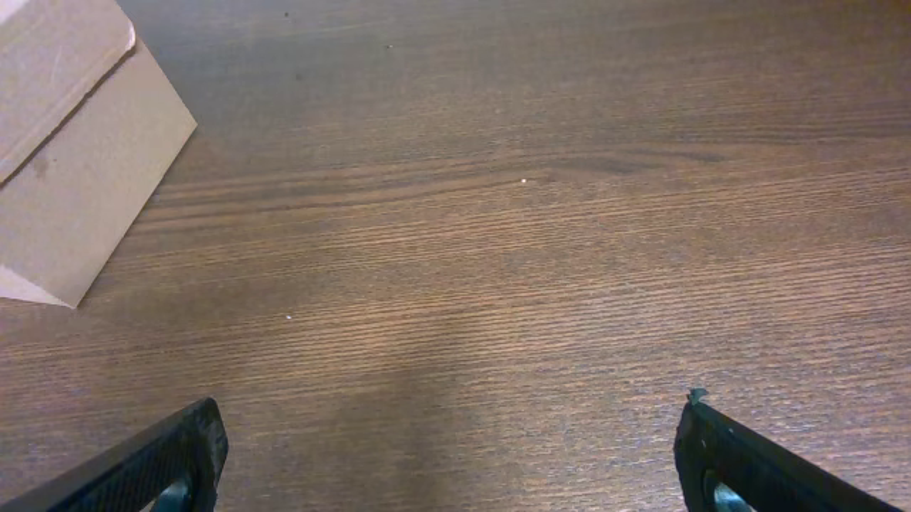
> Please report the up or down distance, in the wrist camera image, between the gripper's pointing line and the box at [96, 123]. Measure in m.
0.036 up
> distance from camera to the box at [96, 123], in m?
0.226
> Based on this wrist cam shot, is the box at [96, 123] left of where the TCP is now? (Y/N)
Y
